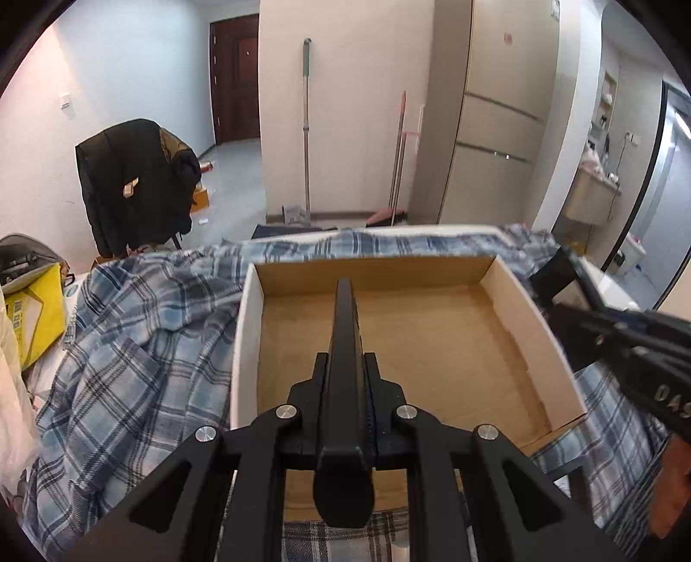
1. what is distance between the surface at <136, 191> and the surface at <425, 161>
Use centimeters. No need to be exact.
The direct distance between the surface at <136, 191> and the surface at <425, 161> works out to 151 cm.
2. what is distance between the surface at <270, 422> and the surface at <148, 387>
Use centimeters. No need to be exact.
The direct distance between the surface at <270, 422> and the surface at <148, 387> works out to 16 cm.
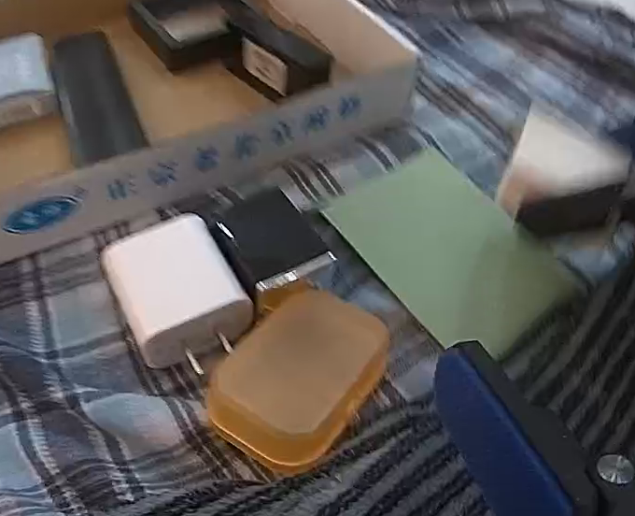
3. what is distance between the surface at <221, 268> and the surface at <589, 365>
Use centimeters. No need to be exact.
The direct distance between the surface at <221, 268> and the surface at <589, 365> works out to 14 cm.
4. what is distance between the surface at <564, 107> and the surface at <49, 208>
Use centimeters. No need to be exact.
The direct distance between the surface at <564, 107> and the surface at <49, 208> works out to 29 cm.
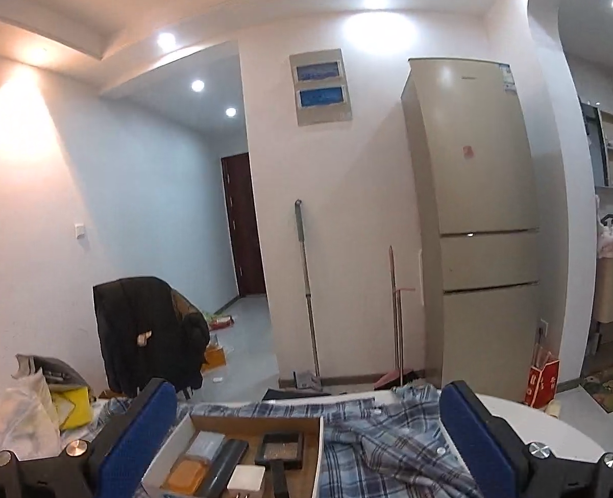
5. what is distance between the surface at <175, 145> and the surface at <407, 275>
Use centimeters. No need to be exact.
The direct distance between the surface at <175, 145> and the surface at <407, 275> works out to 292 cm.
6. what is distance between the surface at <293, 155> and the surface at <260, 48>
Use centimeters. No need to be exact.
The direct distance between the surface at <293, 155> and the surface at <260, 48> works out to 81 cm.
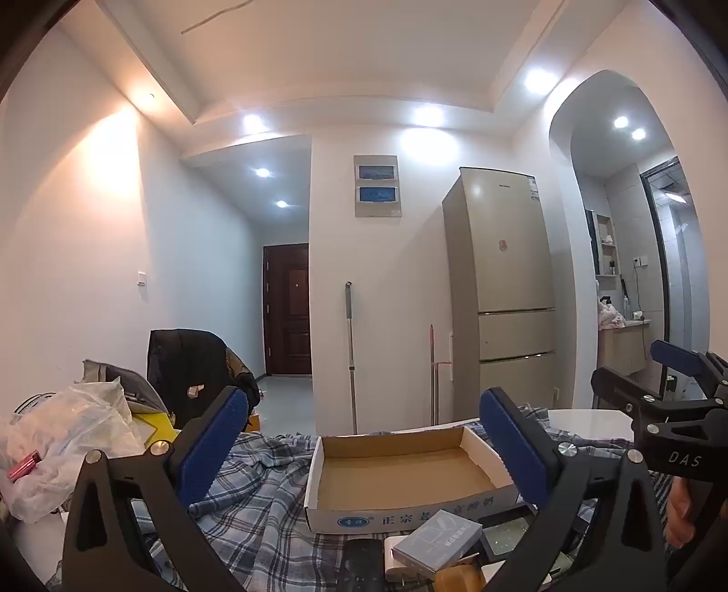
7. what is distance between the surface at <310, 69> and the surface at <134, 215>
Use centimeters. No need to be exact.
The direct distance between the surface at <310, 69> and the surface at <134, 215> works out to 159 cm.
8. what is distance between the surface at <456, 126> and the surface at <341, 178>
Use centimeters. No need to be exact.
The direct distance between the surface at <456, 126> and the surface at <341, 178> works out to 107 cm.
